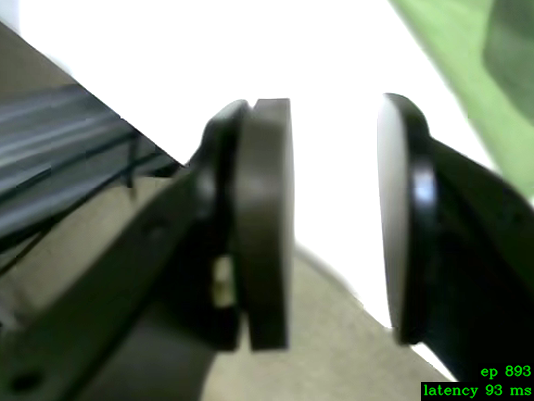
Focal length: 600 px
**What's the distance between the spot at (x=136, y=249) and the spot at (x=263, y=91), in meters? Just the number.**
0.178

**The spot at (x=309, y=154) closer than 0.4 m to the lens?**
Yes.

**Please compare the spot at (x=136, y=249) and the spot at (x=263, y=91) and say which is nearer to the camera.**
spot at (x=136, y=249)

